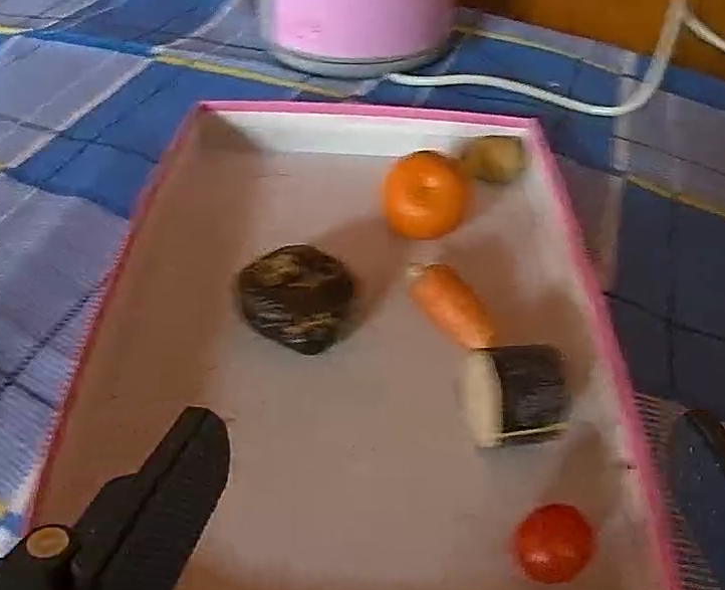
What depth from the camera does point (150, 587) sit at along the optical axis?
78 mm

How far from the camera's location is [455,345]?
246mm

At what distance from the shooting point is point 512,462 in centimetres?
20.9

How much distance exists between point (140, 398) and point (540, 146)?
0.741ft

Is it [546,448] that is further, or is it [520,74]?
[520,74]

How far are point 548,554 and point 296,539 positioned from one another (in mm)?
79

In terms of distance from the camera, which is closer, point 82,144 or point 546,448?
point 546,448

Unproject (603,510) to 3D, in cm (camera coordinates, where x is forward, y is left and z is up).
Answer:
(19.4, -8.1, -7.6)

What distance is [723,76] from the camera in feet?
1.503

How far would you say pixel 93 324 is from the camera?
0.211 m

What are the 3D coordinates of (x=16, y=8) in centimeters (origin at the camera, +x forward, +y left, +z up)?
(53.3, 38.1, 28.9)

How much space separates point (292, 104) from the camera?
0.324 m

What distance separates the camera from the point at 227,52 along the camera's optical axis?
1.429ft

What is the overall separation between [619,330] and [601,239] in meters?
0.064

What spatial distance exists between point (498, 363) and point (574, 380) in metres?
0.054

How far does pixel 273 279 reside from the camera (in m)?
0.233

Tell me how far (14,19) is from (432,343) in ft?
1.807

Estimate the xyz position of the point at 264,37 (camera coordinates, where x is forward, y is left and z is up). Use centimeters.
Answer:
(42.3, 7.6, 18.6)

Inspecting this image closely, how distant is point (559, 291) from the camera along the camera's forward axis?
10.07 inches

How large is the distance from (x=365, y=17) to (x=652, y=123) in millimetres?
216

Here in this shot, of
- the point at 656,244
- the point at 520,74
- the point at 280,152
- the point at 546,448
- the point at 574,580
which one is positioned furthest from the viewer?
the point at 520,74

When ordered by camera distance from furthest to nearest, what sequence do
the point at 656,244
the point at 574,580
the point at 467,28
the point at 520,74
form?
the point at 467,28
the point at 520,74
the point at 656,244
the point at 574,580
